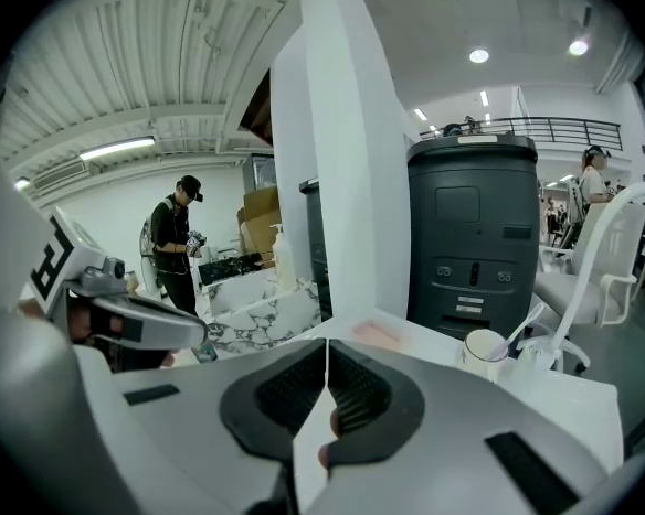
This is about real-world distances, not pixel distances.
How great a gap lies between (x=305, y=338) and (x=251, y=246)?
128.1 cm

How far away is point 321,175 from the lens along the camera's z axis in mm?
520

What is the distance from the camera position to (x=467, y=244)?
1.553 ft

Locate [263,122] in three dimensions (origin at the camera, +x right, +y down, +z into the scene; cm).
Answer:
(-92.8, -207.6, 210.3)

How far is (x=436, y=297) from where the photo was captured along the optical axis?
583 mm

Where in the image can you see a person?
[175, 248]

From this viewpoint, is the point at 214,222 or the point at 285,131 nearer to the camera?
the point at 285,131

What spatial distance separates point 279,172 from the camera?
1236 millimetres

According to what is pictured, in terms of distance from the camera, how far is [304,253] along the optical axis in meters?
1.366

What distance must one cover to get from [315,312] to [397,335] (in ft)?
1.411

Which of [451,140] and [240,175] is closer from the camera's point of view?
[451,140]

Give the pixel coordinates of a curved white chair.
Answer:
(617, 259)

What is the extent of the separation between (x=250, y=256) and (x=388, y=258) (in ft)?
3.968

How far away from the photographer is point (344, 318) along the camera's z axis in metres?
0.458

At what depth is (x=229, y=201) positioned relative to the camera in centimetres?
331.7

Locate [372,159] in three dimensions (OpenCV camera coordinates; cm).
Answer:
(12.9, -25.7, 38.8)

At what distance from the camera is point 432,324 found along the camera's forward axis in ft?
2.007

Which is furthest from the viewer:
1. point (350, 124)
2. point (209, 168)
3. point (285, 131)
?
point (209, 168)

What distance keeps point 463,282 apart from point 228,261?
1493mm
